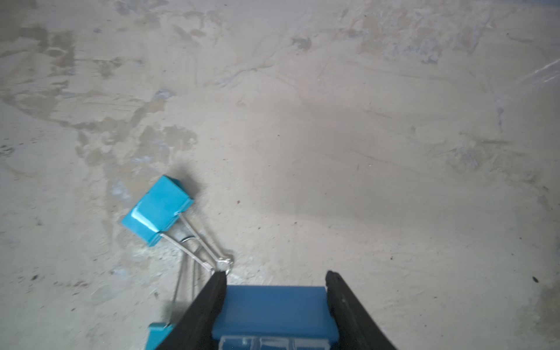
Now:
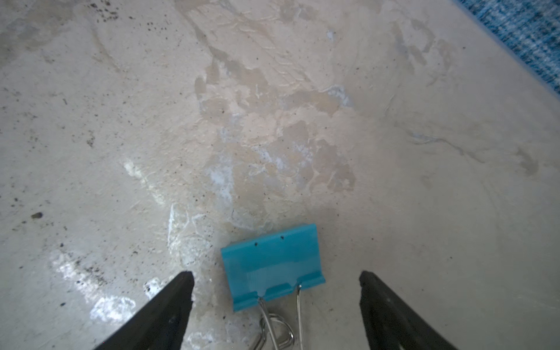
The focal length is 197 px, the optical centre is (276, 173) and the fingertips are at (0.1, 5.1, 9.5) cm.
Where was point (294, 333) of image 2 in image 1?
[203, 240]
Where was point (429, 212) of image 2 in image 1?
[252, 119]
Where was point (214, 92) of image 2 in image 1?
[89, 148]
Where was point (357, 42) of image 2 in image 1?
[156, 55]
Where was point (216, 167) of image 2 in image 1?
[113, 186]
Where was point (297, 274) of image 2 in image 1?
[175, 207]
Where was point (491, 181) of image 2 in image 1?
[283, 72]
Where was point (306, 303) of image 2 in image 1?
[202, 219]
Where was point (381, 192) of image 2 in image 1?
[216, 130]
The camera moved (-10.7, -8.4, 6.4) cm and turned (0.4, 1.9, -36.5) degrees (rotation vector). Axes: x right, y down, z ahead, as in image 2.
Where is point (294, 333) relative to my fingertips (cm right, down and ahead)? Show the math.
In image 1: (203, 240)
Lens distortion: small
Corrected for the turn = (203, 240) rotated by (-0.4, -1.9, 36.5) degrees = (169, 183)
Disparity in y = 183 - 333 = -150 px
Pixels from centre = 183 - 173 = 10 px
Depth = (focal length * move down - pixels from centre * move ahead) / disparity = (197 * (-8.4) - 10 * 6.4) / (-150) = (-1654.8 - 64) / (-150) = -1718.8 / (-150) = 11.5 cm
Right of the camera ~ 1.0 cm
Down from the camera ~ 8.8 cm
Offset = (right, down, depth) - fingertips = (1.0, 8.8, 11.5) - (0.1, 5.1, 9.5) = (0.9, 3.7, 2.0) cm
Between the fingers? no
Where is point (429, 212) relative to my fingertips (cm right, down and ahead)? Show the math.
In image 1: (252, 119)
Lens distortion: small
Corrected for the turn = (252, 119) rotated by (-0.4, -1.9, 36.5) degrees = (282, 115)
Disparity in x = 282 - 429 = -147 px
Pixels from centre = 282 - 276 = 6 px
Depth = (focal length * move right - pixels from centre * move ahead) / disparity = (197 * (-10.7) - 6 * 6.4) / (-147) = (-2107.9 - 38.4) / (-147) = -2146.3 / (-147) = 14.6 cm
Right of the camera ~ 11.4 cm
Down from the camera ~ 2.7 cm
Offset = (right, down, depth) - fingertips = (11.4, 2.7, 14.6) - (0.1, 5.1, 9.5) = (11.3, -2.4, 5.1) cm
Between the fingers? no
